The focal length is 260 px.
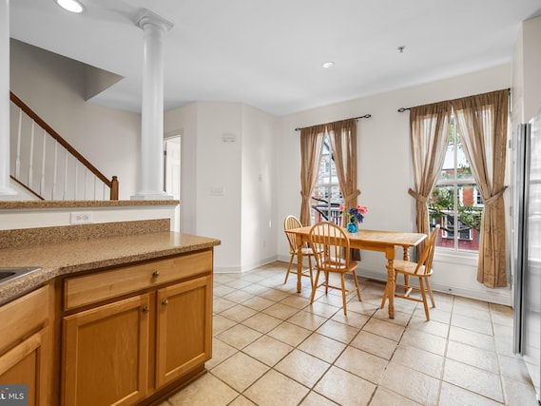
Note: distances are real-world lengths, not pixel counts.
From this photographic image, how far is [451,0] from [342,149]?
219 cm

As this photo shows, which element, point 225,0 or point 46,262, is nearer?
point 46,262

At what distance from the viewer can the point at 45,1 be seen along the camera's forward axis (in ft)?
6.44

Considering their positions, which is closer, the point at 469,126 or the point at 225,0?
the point at 225,0

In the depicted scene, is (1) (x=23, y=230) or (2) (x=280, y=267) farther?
(2) (x=280, y=267)

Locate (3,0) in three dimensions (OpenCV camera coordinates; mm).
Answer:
(-1574, -1192, 1520)

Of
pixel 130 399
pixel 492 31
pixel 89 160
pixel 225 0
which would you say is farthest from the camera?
pixel 89 160

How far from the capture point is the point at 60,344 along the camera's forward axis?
1100 millimetres

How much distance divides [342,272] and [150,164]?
6.83 feet

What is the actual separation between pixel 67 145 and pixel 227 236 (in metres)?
2.37

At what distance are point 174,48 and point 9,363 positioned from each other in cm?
277

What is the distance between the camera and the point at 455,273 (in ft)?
10.6

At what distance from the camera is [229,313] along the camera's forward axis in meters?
2.67

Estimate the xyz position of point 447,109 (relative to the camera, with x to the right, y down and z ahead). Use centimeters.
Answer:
(215, -114, 324)

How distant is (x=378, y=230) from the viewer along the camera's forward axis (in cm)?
368

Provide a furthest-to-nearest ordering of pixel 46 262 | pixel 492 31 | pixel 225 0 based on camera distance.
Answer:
pixel 492 31, pixel 225 0, pixel 46 262

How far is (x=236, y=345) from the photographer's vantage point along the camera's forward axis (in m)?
2.09

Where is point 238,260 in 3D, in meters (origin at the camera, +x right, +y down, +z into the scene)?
(-0.52, 0.90, 4.14)

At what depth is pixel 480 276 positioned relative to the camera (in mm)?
3001

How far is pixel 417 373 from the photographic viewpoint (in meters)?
1.80

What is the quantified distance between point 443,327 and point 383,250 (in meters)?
0.83

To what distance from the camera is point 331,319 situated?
2573 millimetres

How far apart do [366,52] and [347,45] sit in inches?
11.2
